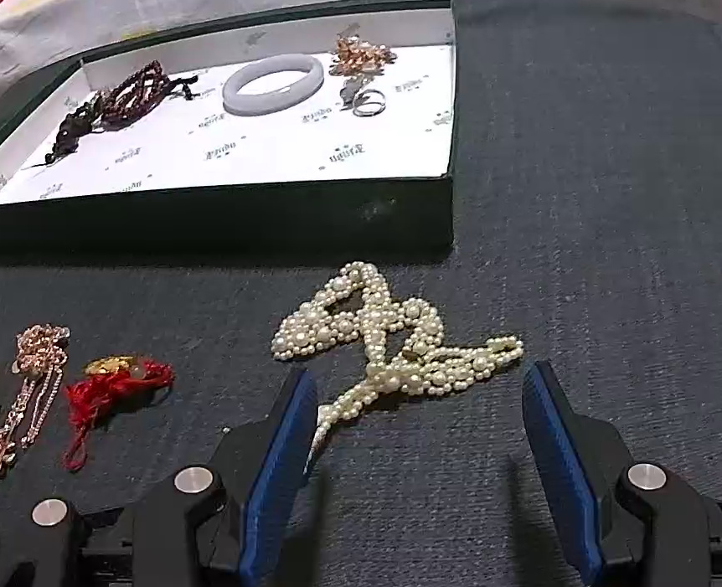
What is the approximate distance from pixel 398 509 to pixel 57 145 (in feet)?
1.091

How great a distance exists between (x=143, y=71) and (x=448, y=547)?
38.7 cm

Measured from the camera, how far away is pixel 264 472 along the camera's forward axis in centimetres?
8.4

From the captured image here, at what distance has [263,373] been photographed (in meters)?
0.176

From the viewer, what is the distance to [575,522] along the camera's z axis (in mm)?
69

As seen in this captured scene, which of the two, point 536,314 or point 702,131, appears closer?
point 536,314

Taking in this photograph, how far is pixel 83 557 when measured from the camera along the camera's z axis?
0.211ft

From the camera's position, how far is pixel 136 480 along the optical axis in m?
0.154

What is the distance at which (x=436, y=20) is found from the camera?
1.028 feet

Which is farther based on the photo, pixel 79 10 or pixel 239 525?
pixel 79 10

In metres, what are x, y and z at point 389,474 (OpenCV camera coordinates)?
(0.007, 0.053, 0.145)

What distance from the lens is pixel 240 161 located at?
0.265 m

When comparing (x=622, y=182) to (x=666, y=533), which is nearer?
(x=666, y=533)

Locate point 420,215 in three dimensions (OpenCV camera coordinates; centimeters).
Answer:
(2.2, -2.9, 18.7)

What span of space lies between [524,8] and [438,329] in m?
0.371

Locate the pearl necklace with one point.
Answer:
[398, 345]

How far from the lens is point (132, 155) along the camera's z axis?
0.961 feet

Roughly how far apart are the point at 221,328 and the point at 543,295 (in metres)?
0.121
